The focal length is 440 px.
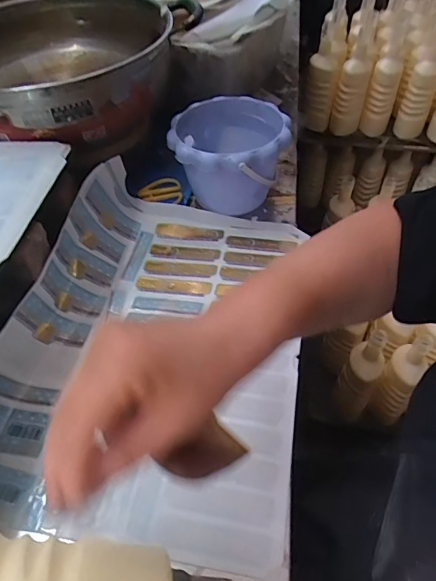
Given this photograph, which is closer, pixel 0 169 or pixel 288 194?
pixel 0 169

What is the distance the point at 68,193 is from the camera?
20.10 inches

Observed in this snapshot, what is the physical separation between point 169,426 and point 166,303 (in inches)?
11.67

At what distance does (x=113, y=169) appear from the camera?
0.56 metres

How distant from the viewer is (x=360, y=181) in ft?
4.40

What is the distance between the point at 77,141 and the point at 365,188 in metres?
1.06

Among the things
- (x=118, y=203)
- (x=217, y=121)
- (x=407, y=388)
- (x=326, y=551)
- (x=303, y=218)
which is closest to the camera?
(x=326, y=551)

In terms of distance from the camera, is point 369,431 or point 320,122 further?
point 320,122

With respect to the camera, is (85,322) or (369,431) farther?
(369,431)

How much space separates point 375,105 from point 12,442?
1.20 m

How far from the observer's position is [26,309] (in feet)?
1.50

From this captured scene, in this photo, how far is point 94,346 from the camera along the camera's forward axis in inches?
8.69

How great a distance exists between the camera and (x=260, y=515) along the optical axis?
0.37m

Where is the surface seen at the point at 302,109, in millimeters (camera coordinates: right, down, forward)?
(230, -491, 1182)

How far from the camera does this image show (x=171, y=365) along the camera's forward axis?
220 millimetres

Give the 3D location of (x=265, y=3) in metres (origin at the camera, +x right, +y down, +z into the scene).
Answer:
(0.071, -0.433, 0.659)

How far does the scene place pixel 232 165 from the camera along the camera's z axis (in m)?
0.51

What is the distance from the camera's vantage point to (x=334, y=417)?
963 millimetres

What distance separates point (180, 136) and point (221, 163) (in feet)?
0.26

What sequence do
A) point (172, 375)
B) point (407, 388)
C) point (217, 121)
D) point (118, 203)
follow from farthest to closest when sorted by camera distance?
point (407, 388) → point (217, 121) → point (118, 203) → point (172, 375)

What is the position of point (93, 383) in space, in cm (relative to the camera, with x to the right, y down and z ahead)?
(-6.0, 4.5, 21.2)

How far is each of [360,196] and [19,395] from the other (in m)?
1.24
